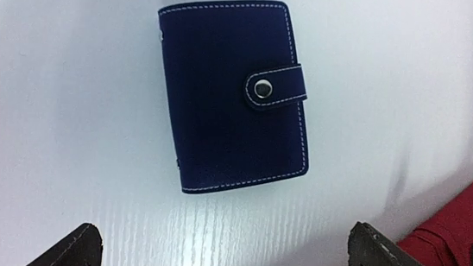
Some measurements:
How far would the fingers have to move in a straight line to touch the navy snap pouch seen at <236, 93> in centimeters?
about 9 cm
